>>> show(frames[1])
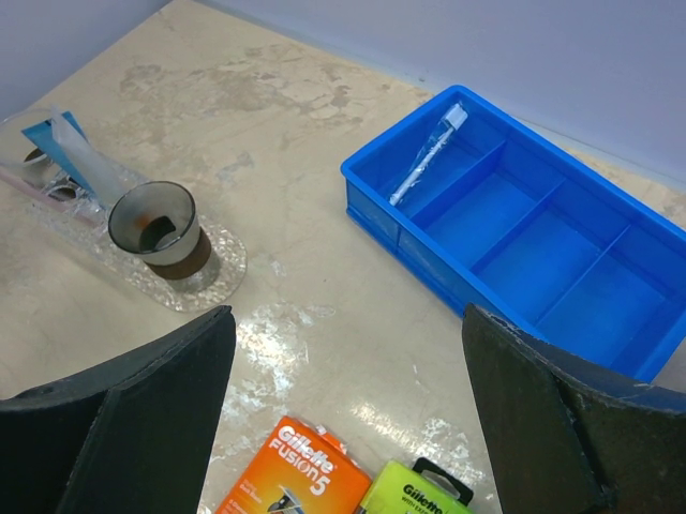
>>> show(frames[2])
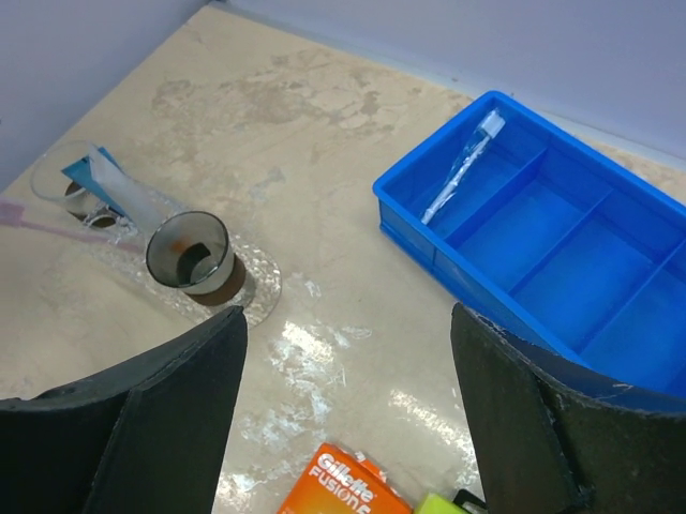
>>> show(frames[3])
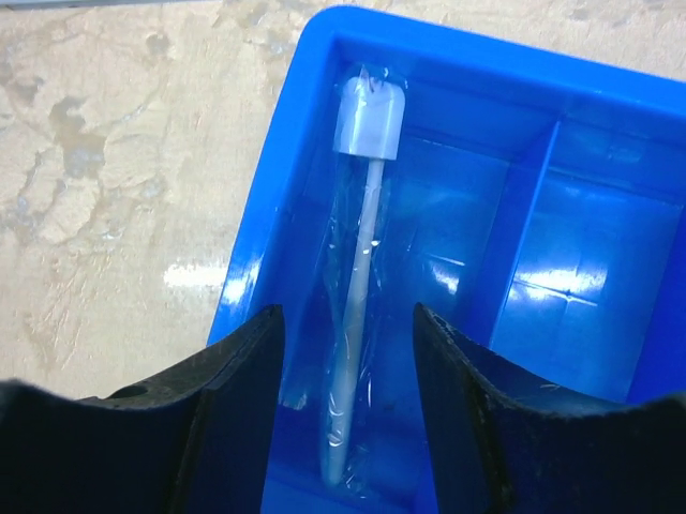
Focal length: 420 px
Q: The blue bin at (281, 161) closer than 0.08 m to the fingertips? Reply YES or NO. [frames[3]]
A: YES.
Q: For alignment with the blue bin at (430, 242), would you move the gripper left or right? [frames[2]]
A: Right.
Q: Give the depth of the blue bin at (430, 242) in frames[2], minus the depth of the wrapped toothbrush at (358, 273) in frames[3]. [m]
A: 0.251 m.
